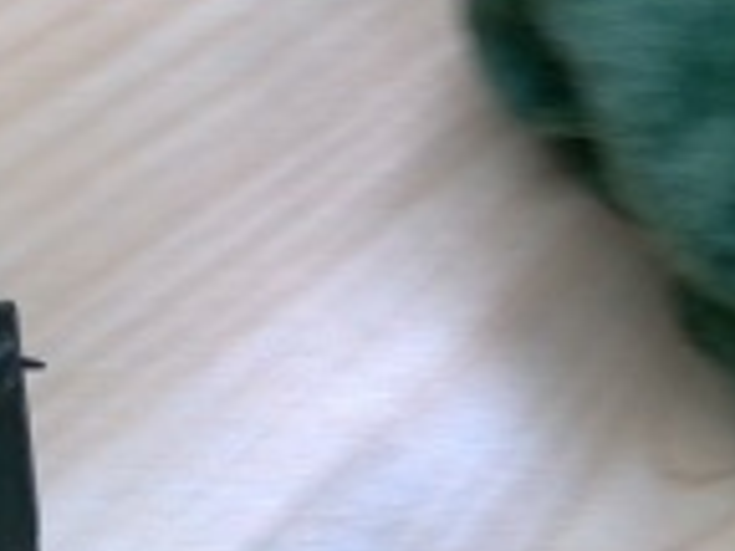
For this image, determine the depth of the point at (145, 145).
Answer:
About 7.0 inches
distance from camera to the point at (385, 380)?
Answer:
About 6.3 inches
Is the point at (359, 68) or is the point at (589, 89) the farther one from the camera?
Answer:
The point at (359, 68)
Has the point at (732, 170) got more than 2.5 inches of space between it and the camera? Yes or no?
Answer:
Yes
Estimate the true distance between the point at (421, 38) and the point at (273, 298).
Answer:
About 2.2 inches
